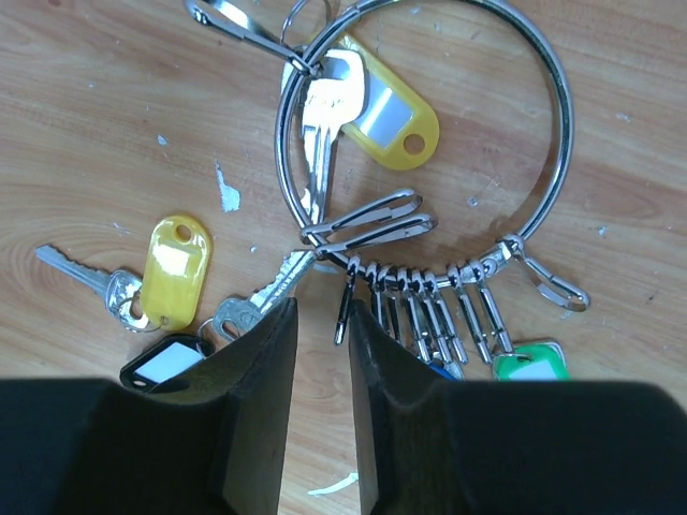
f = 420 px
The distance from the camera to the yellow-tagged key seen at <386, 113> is 12cm.
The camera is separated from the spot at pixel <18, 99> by 14cm.
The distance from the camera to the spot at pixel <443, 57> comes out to 12cm.
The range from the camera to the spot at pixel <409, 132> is 12cm.
